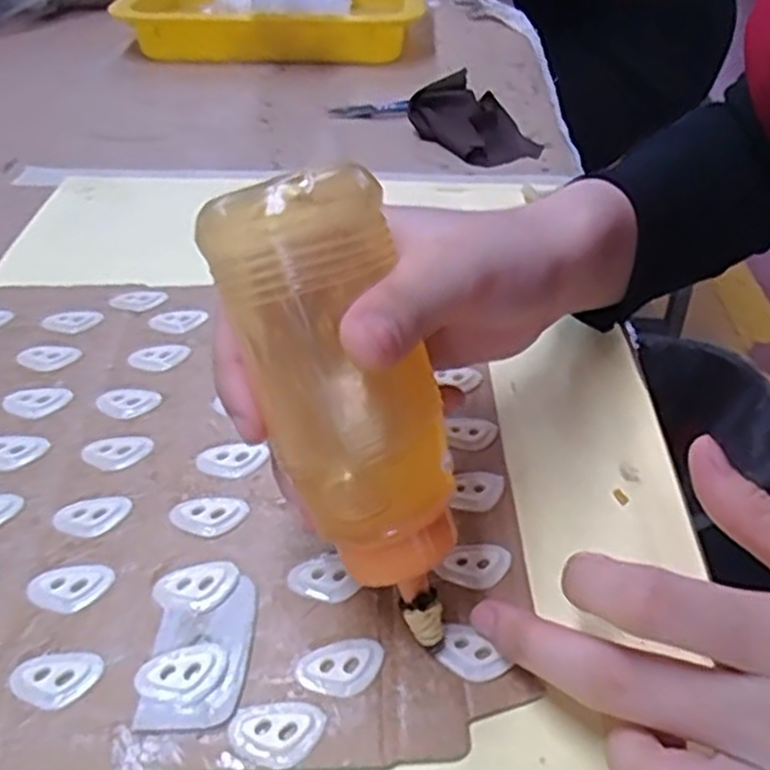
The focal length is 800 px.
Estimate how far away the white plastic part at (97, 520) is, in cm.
27.9
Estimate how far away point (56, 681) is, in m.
0.23
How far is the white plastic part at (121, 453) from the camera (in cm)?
30.3
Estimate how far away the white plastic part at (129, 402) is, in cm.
32.4
